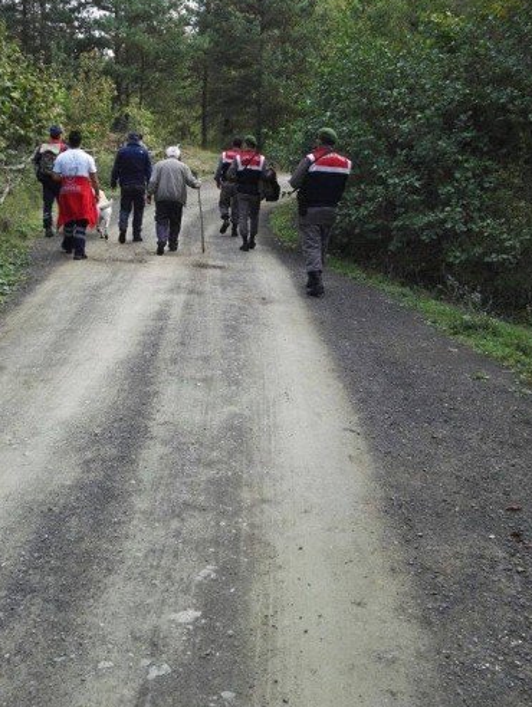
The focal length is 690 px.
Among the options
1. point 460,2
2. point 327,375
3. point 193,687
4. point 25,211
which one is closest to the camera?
point 193,687

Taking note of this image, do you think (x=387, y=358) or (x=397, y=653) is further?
(x=387, y=358)

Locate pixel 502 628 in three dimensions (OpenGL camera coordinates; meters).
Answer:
(1.14, -1.33, -3.49)

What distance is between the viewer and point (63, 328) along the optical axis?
305 inches

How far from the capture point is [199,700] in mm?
2923

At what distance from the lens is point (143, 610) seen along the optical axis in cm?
341

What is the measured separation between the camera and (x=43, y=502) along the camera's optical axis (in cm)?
428

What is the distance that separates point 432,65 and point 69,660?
42.9 feet

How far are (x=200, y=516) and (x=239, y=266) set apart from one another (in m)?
7.99

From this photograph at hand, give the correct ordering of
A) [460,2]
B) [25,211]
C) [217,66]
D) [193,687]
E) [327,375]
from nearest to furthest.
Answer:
[193,687] → [327,375] → [25,211] → [460,2] → [217,66]

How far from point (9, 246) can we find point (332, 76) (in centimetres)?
830

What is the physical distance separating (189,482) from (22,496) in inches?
41.4

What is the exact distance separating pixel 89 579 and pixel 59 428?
1.88 meters

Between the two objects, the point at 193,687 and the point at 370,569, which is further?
the point at 370,569

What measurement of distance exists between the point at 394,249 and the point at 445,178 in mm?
1530

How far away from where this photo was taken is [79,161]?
1104 cm

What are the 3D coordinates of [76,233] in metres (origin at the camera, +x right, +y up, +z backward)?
(-3.17, 2.01, -11.36)

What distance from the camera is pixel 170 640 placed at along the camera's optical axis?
323 cm

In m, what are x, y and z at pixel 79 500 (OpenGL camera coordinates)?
(-1.16, -0.91, -4.31)

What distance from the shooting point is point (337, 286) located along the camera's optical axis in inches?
436

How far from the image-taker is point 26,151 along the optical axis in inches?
709

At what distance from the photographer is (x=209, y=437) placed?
520 cm

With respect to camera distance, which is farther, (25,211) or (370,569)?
(25,211)
